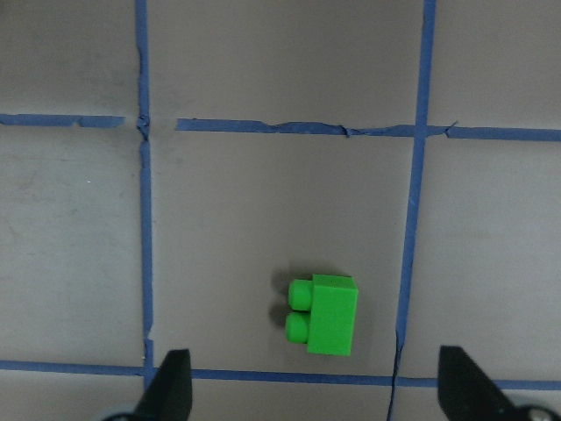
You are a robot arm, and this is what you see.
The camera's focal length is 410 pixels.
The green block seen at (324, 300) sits 190 millimetres from the gripper's fingertips.
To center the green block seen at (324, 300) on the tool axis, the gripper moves 24 millimetres to the right and 39 millimetres down.
